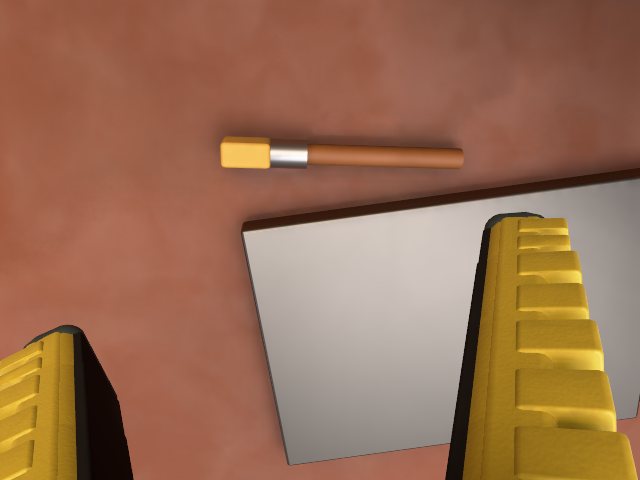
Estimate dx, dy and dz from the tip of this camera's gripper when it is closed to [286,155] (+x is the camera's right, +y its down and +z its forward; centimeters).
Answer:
(-0.8, -6.0, 9.6)

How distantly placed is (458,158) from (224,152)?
0.110 metres

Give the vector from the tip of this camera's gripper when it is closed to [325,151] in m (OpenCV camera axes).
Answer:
(0.010, -0.062, 0.099)

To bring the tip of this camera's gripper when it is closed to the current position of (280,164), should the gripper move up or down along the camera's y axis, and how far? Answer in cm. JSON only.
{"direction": "up", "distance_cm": 5.6}

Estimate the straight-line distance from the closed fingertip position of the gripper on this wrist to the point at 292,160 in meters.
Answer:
0.113

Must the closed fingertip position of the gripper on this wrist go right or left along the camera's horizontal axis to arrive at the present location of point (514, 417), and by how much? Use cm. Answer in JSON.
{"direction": "right", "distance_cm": 3.5}

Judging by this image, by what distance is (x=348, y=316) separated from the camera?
0.273 metres

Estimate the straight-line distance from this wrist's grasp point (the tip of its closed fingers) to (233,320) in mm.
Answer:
155

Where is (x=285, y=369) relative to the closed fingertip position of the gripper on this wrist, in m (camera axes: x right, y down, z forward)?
(-0.012, 0.052, 0.146)

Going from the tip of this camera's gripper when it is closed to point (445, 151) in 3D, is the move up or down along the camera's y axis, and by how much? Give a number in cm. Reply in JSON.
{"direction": "up", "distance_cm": 6.3}

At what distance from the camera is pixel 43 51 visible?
8.89 inches

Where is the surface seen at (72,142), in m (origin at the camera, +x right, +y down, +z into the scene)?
(-0.118, -0.047, 0.242)

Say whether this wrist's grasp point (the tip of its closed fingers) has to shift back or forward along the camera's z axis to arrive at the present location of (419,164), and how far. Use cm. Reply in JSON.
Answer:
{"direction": "forward", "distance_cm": 10.4}

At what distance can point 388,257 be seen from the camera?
26.0cm

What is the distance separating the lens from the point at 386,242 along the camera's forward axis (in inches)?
10.12

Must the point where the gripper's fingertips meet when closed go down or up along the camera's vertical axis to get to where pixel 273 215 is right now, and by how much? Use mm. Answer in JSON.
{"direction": "up", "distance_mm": 33}

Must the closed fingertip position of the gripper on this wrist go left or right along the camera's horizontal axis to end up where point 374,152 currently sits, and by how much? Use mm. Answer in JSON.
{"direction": "right", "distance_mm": 34}

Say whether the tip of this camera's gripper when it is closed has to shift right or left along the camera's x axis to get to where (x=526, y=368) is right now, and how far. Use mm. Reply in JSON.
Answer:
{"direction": "right", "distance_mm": 39}
